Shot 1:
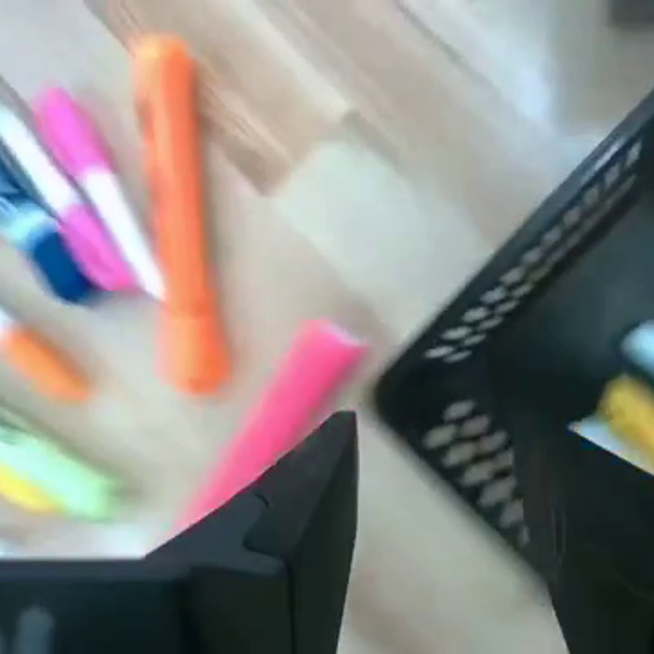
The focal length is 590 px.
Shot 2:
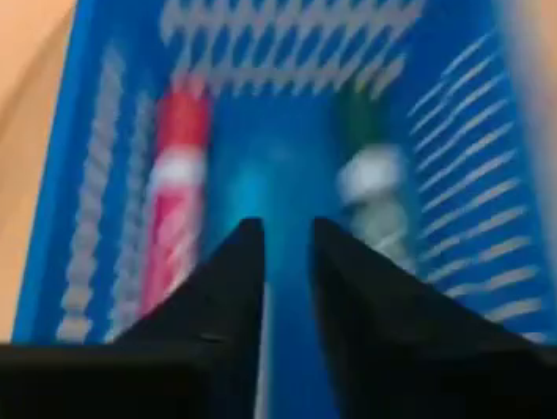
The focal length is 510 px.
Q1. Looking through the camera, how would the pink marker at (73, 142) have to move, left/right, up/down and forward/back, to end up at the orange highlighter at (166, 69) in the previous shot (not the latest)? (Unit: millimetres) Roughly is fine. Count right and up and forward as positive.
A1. [+38, +21, -12]

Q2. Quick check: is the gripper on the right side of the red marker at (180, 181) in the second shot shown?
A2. yes

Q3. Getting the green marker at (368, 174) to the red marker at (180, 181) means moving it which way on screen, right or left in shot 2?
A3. left

